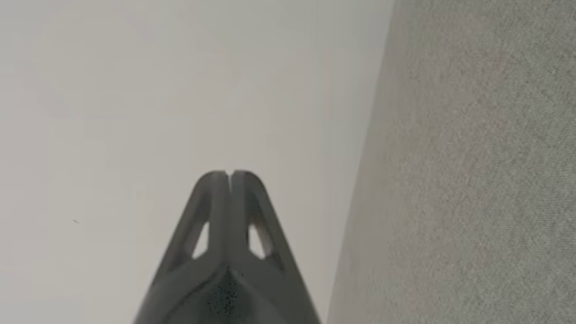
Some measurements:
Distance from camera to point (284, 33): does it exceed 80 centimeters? no
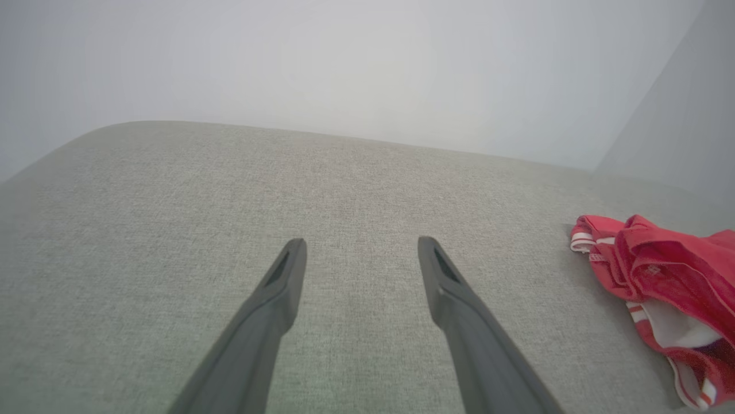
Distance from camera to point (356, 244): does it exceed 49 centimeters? no
